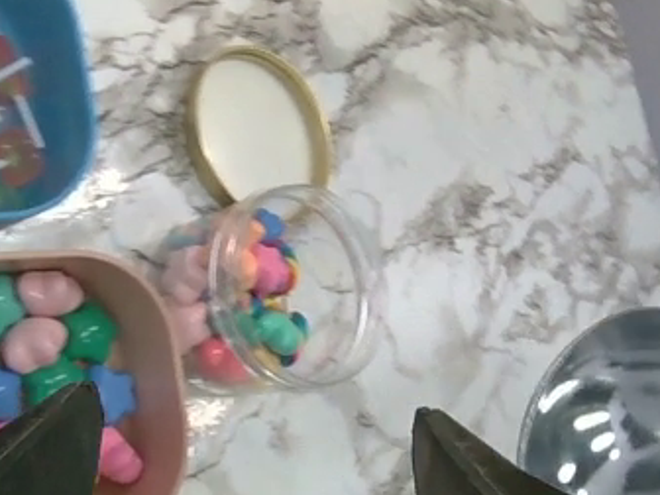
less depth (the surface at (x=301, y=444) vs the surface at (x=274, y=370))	The surface at (x=274, y=370).
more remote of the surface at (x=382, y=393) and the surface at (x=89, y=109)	The surface at (x=382, y=393).
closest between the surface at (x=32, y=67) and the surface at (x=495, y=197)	The surface at (x=32, y=67).
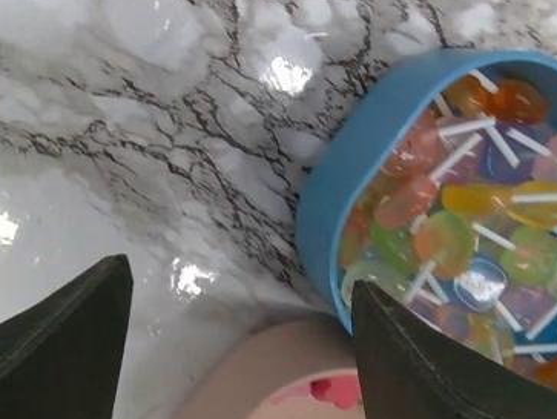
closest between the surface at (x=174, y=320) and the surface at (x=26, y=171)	The surface at (x=26, y=171).
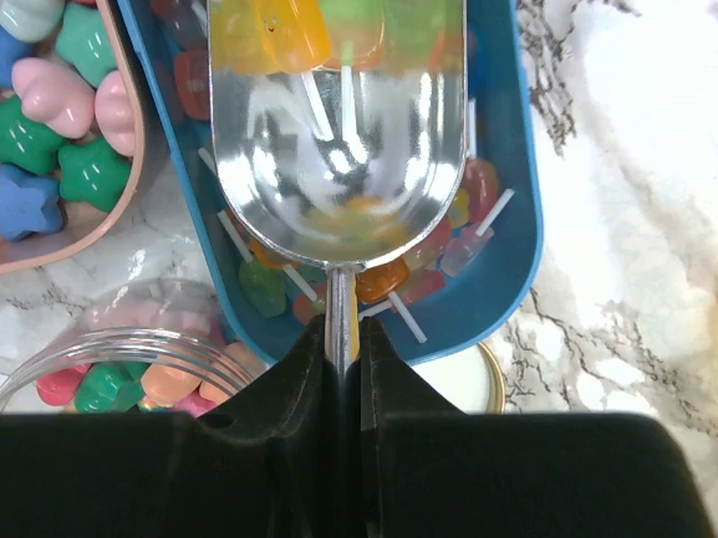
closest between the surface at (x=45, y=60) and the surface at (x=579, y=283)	The surface at (x=45, y=60).
